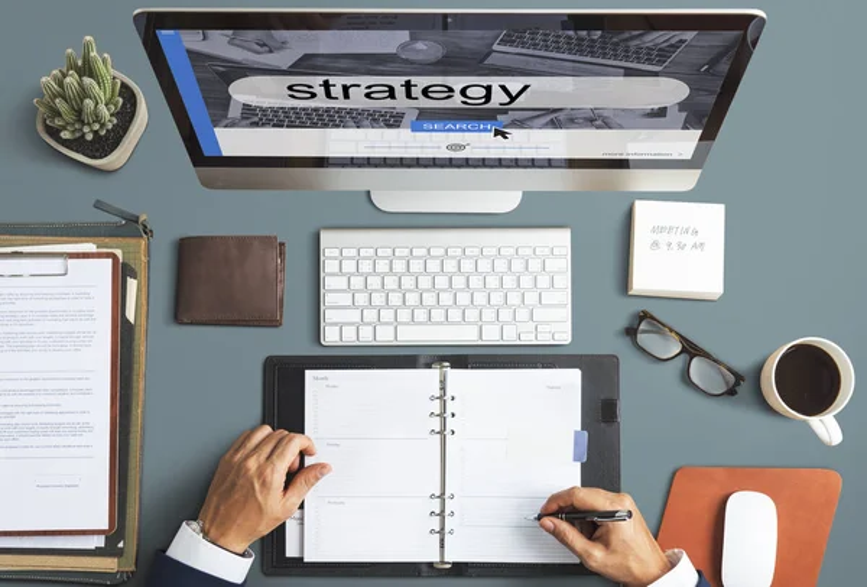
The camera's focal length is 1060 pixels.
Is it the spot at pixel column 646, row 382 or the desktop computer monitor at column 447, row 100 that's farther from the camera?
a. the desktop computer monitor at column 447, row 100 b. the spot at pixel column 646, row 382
b
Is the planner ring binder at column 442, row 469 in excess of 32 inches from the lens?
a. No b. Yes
b
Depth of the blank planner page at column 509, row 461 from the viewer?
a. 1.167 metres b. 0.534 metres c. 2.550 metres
a
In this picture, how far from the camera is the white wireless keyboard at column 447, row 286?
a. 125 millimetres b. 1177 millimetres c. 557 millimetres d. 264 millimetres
b
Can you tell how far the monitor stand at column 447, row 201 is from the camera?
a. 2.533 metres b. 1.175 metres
b
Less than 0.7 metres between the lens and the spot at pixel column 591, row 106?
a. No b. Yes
a
